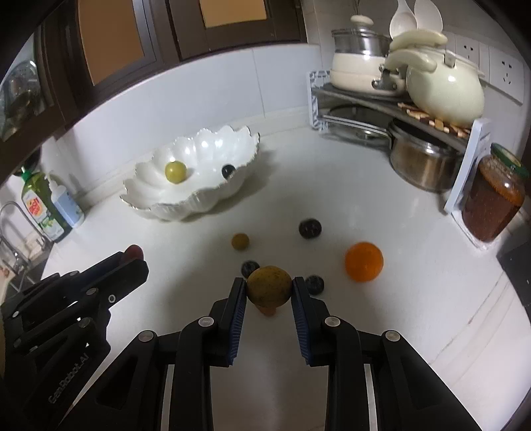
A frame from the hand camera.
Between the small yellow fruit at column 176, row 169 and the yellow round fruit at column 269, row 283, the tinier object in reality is the yellow round fruit.
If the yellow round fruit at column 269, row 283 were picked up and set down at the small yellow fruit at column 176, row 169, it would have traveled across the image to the left.
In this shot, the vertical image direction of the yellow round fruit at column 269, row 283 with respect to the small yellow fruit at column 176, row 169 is down.
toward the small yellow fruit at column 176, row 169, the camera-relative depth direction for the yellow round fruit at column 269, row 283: farther
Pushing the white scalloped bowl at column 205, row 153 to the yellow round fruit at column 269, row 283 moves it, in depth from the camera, closer
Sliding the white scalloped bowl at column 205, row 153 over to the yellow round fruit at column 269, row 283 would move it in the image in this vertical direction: down.
